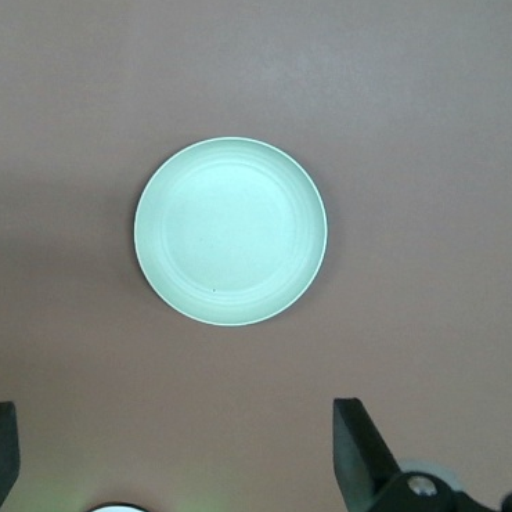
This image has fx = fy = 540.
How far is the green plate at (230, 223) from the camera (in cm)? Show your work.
Physical size ≈ 22.4 cm
Edge pixels: (134, 231), (325, 231)
Apparent size = 325 - 134 = 191 px
Distance = focal length × physical size / apparent size = 540 × 22.4 / 191 = 63.3 cm
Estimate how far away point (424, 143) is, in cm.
62.5
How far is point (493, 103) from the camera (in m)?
0.615
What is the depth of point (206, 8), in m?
0.603
